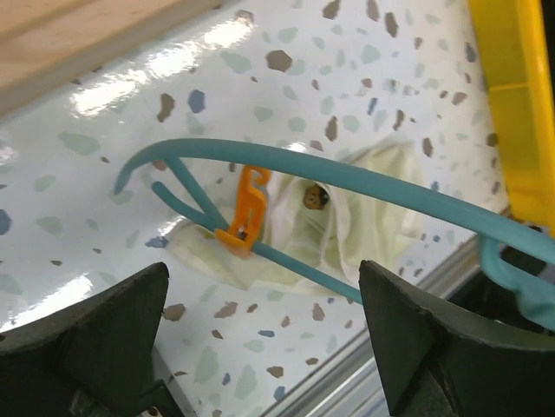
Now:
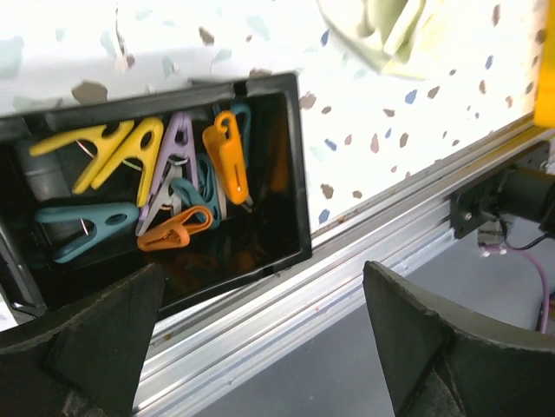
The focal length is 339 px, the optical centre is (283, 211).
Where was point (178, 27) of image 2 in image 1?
hidden
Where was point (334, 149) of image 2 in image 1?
[272, 336]
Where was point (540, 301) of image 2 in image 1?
out of view
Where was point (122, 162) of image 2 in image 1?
out of view
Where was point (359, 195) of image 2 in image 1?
[314, 362]
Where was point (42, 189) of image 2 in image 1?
out of view
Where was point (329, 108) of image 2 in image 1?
[255, 305]
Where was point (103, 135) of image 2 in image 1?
out of view
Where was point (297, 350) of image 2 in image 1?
out of view
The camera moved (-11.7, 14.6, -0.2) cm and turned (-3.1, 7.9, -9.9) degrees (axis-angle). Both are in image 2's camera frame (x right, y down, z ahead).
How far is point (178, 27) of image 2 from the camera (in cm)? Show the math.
In image 1: hidden, so can't triangulate
Depth by eye ≈ 21.6 cm
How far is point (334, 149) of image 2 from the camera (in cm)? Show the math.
In image 1: (272, 336)
Lens distortion: small
With the camera's turn undone = (272, 336) rotated by (3.1, -7.9, 9.9) degrees = (206, 310)
Shift in y = 310 - 149 = 161 px
Pixels from centre = 310 - 211 = 99 px
Depth = (focal length × move down - pixels from centre × move ahead) / shift = (339 × 14.6 - 99 × (-0.2)) / 161 = (4949.4 - (-19.8)) / 161 = 4969.2 / 161 = 30.9 cm
